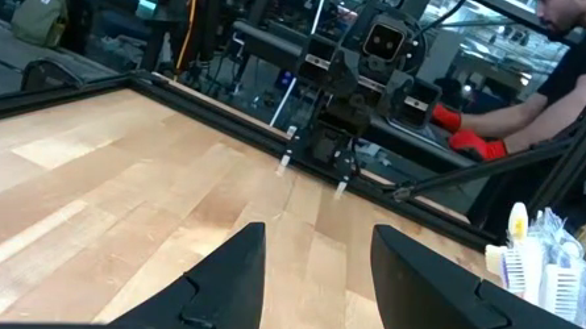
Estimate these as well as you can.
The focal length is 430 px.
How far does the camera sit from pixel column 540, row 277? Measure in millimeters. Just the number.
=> 310
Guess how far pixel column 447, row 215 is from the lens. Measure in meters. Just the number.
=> 0.815
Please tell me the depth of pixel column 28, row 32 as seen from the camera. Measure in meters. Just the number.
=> 3.444
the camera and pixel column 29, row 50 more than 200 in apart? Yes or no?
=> No
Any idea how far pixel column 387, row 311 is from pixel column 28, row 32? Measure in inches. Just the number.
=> 164.5
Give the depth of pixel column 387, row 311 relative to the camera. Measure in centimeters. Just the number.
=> 9.3
